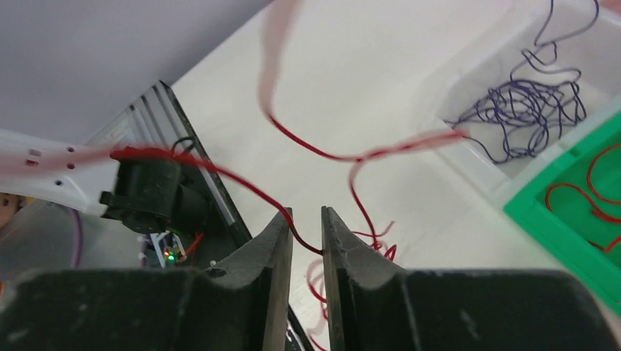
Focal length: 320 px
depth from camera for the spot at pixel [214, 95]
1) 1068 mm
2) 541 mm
2)
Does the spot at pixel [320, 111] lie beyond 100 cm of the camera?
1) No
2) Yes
1)
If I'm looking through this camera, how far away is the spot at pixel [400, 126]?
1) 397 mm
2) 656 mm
1)
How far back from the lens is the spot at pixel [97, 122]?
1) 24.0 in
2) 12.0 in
1)
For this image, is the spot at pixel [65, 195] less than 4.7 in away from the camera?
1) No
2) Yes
1)
